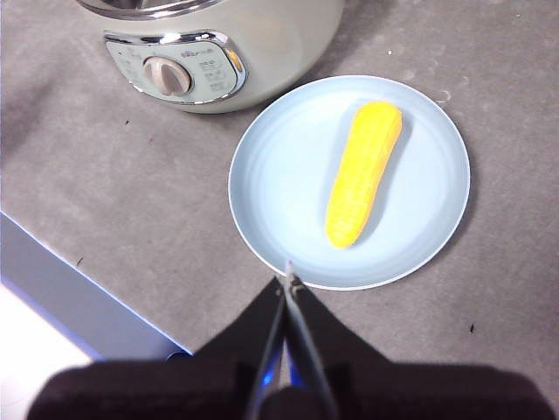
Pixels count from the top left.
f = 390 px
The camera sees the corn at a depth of 32.7 centimetres.
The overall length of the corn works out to 13.0 centimetres.
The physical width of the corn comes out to 3.5 centimetres.
